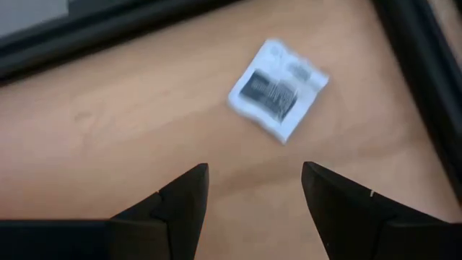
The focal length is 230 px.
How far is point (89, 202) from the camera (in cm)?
16.0
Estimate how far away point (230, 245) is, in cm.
15.6
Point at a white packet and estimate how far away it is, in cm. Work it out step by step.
Pixel: (278, 87)
Endpoints: (255, 120), (300, 57)
Apparent size = √((300 - 255)² + (120 - 57)²) = 77 px
True size ≈ 5.4 cm
Distance = focal length · true size / apparent size = 230 · 5.4 / 77 = 16.1 cm
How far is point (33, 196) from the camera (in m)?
0.161
